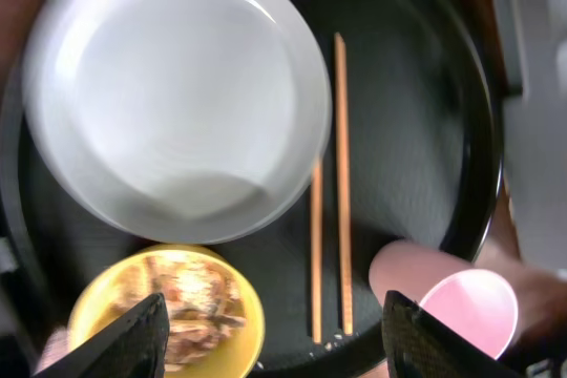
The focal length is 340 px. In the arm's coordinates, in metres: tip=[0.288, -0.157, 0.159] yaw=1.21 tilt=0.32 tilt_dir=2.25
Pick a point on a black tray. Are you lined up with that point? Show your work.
Black tray: pixel (425, 132)
Where the gripper would land: (240, 194)
Offset right in the picture: about 0.151 m
Offset up in the picture: about 0.047 m
Picture right, in the arm's axes = (cos(yaw), sin(yaw)) = (cos(1.21), sin(1.21)) = (0.353, 0.936)
Picture up, in the arm's axes = (-sin(yaw), cos(yaw)) = (-0.936, 0.353)
Move = offset right * picture right + offset up * picture up = 0.151 * (0.353, 0.936) + 0.047 * (-0.936, 0.353) = (0.009, 0.158) m
Target = tip + move = (0.288, -0.157) + (0.009, 0.158) = (0.297, 0.001) m
Distance to move = sqrt(0.009^2 + 0.158^2) = 0.158 m
Lined up (within 0.02 m)? 0.158 >= 0.02, so no
